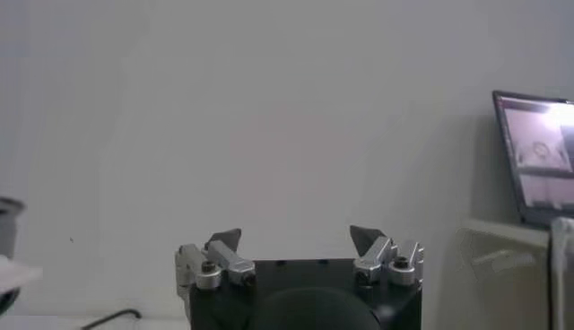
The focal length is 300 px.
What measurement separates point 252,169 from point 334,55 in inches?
10.79

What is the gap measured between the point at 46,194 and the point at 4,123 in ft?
0.44

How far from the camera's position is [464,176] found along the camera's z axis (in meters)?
0.62

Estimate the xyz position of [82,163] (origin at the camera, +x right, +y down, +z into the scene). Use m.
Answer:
(-0.363, -0.011, 0.514)

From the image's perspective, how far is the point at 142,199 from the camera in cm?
52.8

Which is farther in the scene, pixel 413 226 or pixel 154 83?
pixel 413 226

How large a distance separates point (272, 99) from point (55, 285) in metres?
0.50

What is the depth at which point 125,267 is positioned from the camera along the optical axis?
0.52 meters

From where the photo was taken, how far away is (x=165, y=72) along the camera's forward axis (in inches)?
20.62

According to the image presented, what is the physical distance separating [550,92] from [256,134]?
67.2 cm

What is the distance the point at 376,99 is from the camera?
0.59 m

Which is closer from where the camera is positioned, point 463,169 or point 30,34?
point 30,34

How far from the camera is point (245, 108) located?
552 mm

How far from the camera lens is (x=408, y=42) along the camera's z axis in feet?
1.98

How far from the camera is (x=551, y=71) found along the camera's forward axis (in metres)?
0.66

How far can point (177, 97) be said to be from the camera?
0.53 metres

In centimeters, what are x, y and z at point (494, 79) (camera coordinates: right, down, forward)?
(45.0, -19.8, 63.9)

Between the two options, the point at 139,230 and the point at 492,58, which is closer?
the point at 139,230

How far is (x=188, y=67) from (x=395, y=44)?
0.41 metres

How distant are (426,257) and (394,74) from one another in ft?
1.25

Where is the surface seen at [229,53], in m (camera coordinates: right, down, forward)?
(-0.109, -0.213, 0.538)
